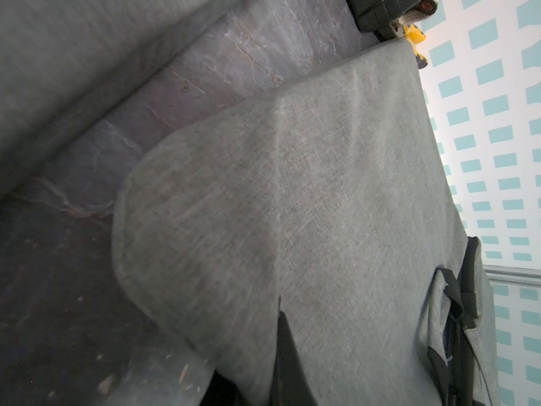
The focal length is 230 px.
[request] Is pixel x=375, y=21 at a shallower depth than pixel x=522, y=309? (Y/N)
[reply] Y
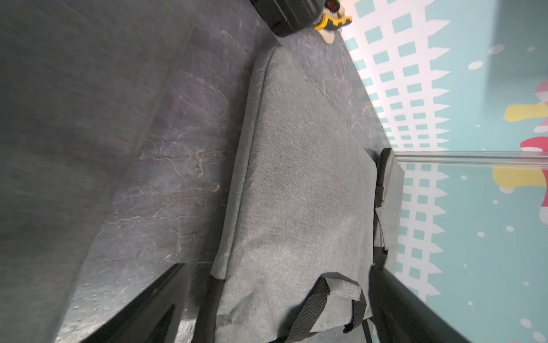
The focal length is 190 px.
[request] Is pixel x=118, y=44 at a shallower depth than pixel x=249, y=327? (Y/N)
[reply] Y
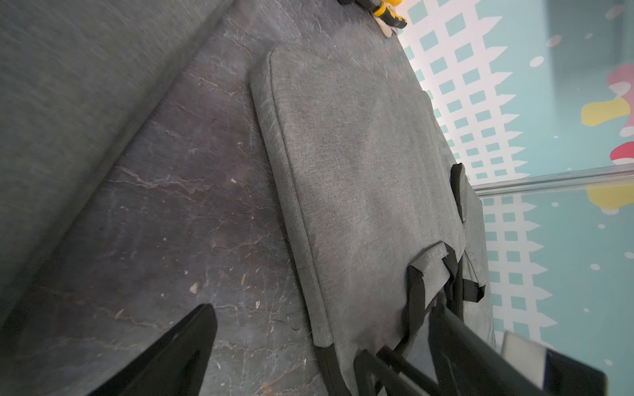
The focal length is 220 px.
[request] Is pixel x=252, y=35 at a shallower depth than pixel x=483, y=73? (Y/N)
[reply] Y
